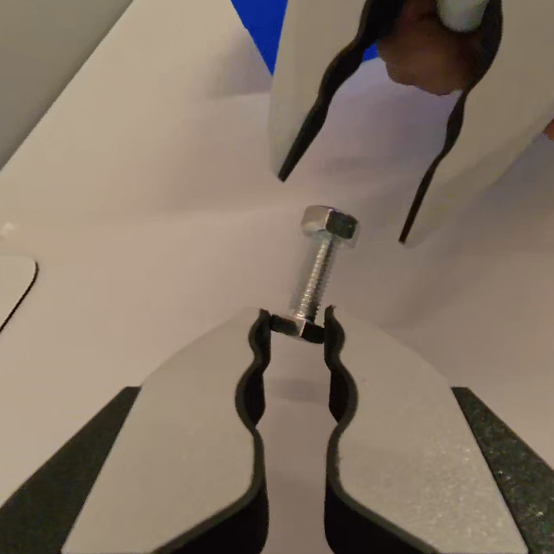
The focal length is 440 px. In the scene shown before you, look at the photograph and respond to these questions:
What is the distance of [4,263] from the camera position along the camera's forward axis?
394 mm

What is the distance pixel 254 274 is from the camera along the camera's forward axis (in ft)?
0.855

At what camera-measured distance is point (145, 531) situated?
0.061 meters

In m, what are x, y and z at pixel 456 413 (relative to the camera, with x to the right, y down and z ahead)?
(0.036, 0.028, 0.083)

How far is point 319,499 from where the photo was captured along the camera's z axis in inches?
6.35

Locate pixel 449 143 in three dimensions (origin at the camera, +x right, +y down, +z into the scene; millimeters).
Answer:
(52, -37, 136)

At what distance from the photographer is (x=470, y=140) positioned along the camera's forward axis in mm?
130

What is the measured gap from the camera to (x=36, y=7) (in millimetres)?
617

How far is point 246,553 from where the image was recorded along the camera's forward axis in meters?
0.067

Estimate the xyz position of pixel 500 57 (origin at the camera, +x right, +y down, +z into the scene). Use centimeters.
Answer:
(6.2, -5.8, 12.9)

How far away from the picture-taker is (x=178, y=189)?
35.6 cm

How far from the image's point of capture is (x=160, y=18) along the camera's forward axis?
2.052ft
